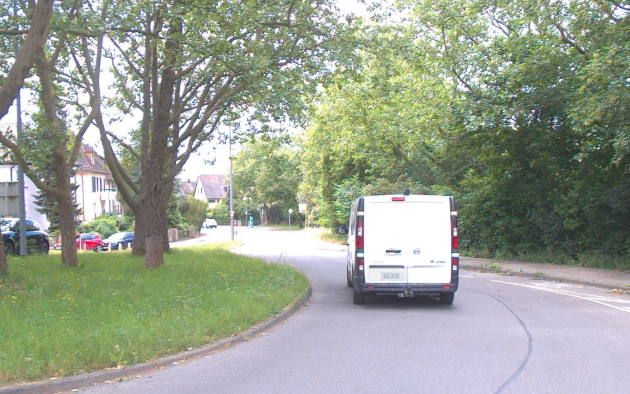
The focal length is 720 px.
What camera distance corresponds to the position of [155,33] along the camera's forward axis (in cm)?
1485

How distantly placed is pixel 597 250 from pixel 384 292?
443 inches

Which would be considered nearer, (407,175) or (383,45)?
(383,45)

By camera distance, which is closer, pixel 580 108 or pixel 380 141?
pixel 580 108

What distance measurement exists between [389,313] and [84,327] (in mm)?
5339

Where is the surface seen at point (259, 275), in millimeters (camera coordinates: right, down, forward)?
(-1208, 1620, 15670)

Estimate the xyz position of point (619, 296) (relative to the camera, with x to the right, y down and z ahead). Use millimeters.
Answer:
(6201, 1944, 14923)

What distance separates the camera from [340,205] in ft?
152

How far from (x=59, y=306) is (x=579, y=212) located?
17.4 meters

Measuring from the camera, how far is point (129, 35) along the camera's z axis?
15276 mm

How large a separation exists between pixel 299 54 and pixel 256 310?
1473 centimetres

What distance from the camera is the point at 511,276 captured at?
64.8 ft

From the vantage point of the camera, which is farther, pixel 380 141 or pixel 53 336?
pixel 380 141

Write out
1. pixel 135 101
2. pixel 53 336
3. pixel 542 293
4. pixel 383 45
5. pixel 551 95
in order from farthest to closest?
pixel 135 101 > pixel 551 95 > pixel 383 45 > pixel 542 293 > pixel 53 336

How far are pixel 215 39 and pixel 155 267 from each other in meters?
6.02

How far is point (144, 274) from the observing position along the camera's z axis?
16281mm

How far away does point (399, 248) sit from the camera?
485 inches

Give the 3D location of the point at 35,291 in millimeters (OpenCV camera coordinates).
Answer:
(-4525, 1462, 11573)

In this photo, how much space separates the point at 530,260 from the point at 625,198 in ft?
11.1

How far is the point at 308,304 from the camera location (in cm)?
1316

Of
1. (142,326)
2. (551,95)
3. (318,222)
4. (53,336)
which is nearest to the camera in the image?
(53,336)

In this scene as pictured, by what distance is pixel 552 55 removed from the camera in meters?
23.5

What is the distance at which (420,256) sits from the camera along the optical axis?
12.4 m
